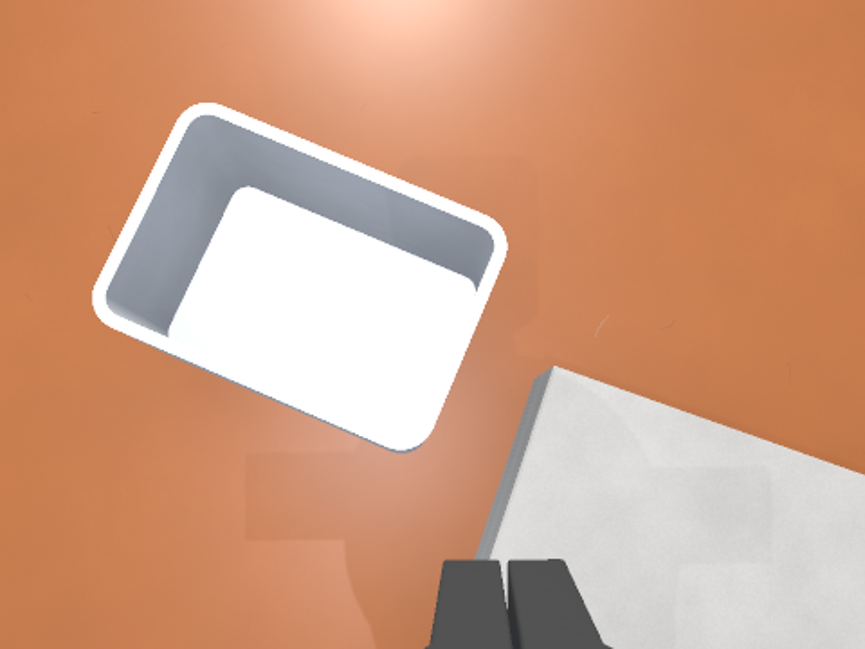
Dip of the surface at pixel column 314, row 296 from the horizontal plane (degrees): 0
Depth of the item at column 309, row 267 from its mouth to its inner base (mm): 70
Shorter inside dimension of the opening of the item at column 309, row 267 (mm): 68
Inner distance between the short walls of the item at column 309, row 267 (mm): 101
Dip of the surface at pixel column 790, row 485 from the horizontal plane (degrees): 0
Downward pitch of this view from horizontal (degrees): 80
